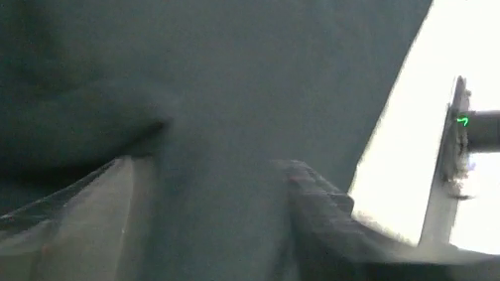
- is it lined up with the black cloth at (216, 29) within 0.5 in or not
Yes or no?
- no
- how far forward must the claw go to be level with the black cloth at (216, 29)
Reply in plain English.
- Moving straight along its axis, the tool tip reaches the level of the black cloth at (216, 29) after 5 in.
